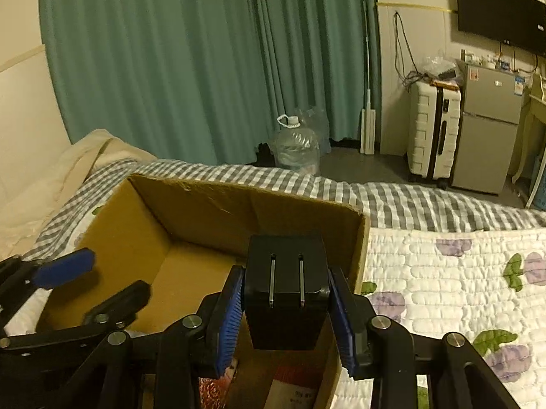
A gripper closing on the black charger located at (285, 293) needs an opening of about 3.5 centimeters.
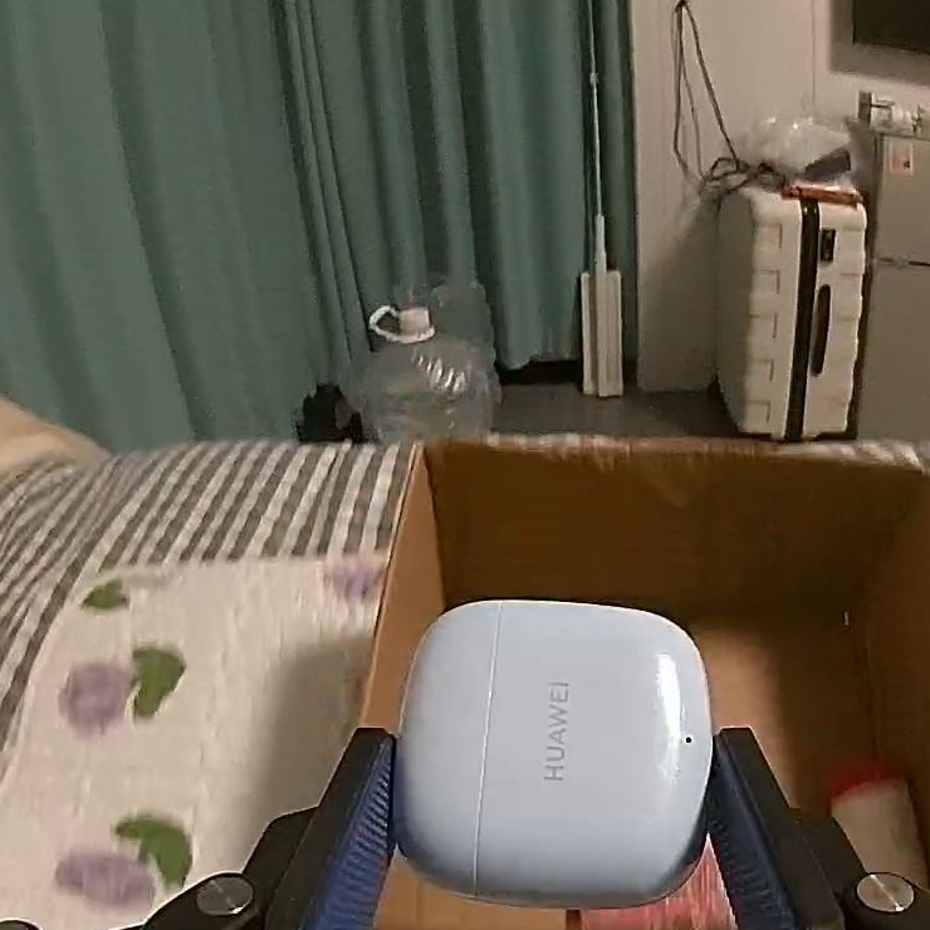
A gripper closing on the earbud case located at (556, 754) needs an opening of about 4.7 centimeters.
